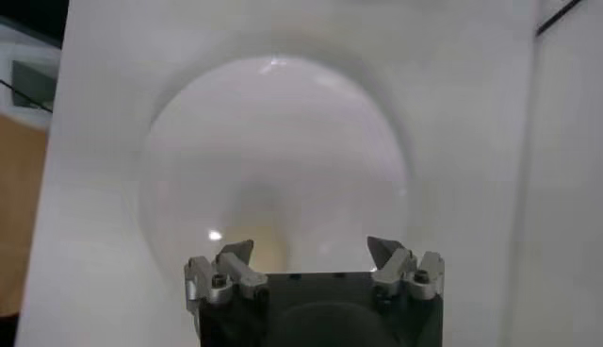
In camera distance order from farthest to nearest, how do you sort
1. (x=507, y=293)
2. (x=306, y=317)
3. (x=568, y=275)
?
(x=507, y=293) > (x=568, y=275) > (x=306, y=317)

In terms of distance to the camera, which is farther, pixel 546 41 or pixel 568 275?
pixel 546 41

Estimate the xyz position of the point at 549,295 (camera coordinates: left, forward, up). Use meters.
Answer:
(-0.282, 0.352, -0.133)

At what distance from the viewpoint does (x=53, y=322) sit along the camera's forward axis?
345 millimetres

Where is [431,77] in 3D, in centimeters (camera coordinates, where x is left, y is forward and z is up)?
(-16.0, 38.7, 12.7)

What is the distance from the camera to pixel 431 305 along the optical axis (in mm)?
149

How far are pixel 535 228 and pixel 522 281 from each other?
2.72 inches

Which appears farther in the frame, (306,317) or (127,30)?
(127,30)

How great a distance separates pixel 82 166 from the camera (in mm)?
353

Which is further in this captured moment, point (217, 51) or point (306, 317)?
point (217, 51)

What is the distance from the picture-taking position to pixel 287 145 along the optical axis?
0.368 metres

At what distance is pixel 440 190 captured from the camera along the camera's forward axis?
38.4 centimetres

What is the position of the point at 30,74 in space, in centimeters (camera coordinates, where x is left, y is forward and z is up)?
(76.4, 86.1, 29.1)

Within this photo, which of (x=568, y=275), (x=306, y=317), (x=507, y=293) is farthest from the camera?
(x=507, y=293)

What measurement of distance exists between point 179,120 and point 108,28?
5.60 inches

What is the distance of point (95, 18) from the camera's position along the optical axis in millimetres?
358

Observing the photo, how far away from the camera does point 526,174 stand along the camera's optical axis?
39.2cm

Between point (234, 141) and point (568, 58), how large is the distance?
39.9 centimetres

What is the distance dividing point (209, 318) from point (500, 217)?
383 mm

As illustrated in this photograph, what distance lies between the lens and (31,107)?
2.833ft

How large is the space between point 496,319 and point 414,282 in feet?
1.044

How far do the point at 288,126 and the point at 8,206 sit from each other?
1.240 m

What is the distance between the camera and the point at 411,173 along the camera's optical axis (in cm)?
37.9
